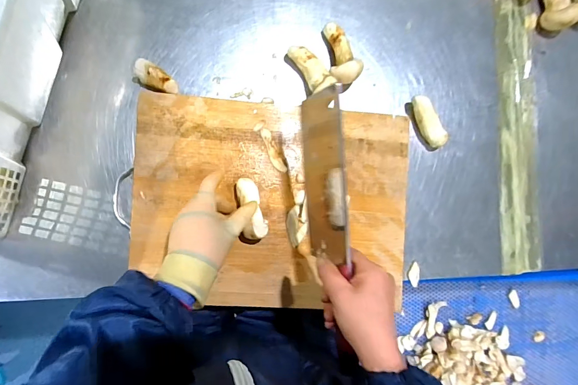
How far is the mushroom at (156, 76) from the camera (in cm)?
46.4
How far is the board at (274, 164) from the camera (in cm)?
47.5
